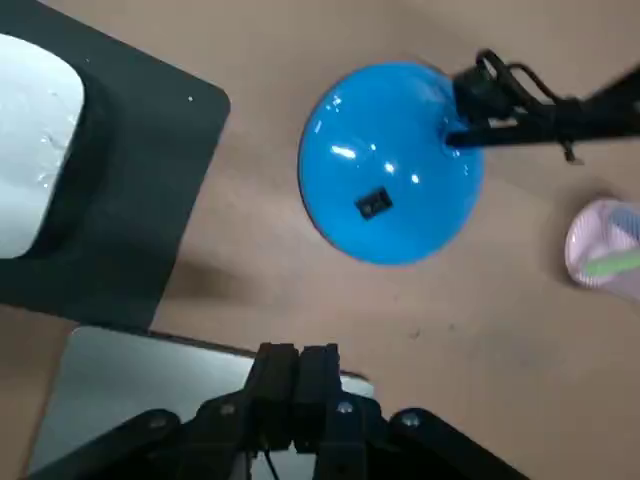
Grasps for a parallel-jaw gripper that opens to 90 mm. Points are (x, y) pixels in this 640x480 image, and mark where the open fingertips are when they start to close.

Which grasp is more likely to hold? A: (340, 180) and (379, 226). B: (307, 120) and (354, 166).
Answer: A

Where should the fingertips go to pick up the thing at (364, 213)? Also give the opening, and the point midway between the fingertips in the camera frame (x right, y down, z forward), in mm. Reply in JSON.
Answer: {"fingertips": [[349, 177], [376, 224]], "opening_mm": 37, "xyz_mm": [27, -28, 256]}

